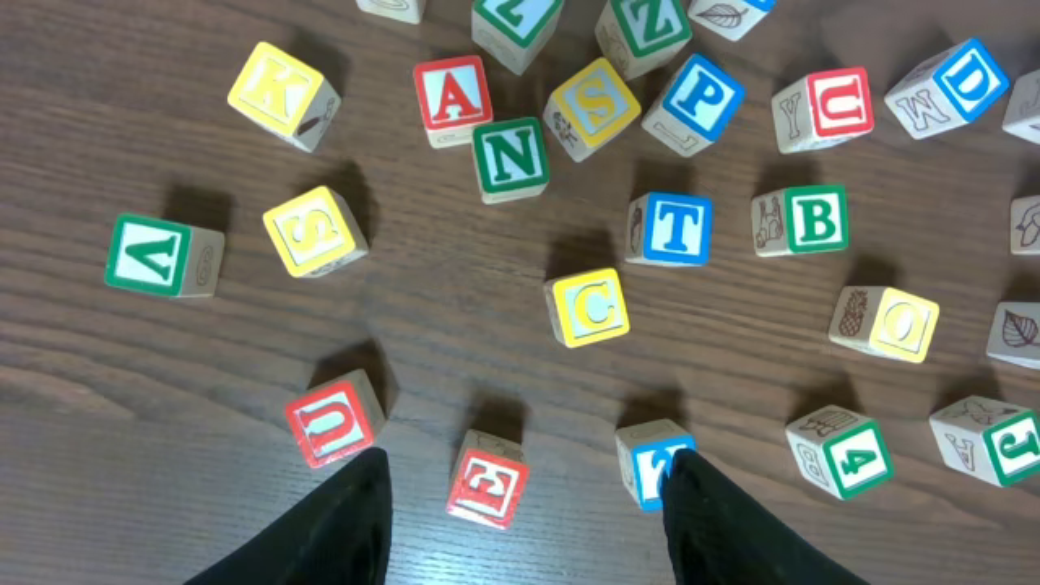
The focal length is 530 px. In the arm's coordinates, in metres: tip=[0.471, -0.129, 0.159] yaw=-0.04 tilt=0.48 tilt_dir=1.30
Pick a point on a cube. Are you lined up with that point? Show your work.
Cube: pixel (283, 96)
Spot straight below the gripper: (482, 365)
Gap right in the picture ≈ -0.086 m
Gap up in the picture ≈ 0.116 m
Picture right, in the arm's axes = (cos(yaw), sin(yaw)) = (cos(-0.04), sin(-0.04)) = (0.999, -0.040)
Picture up, in the arm's axes = (-sin(yaw), cos(yaw)) = (0.040, 0.999)
Move = gap right × picture right + gap up × picture up = -0.086 × (0.999, -0.040) + 0.116 × (0.040, 0.999) = (-0.081, 0.119) m
Goal = tip + move = (0.471, -0.129) + (-0.081, 0.119) = (0.390, -0.010) m
Distance to move = √((-0.081)² + 0.119²) = 0.144 m
Lined up (within 0.02 m)? 0.144 ≥ 0.02, so no
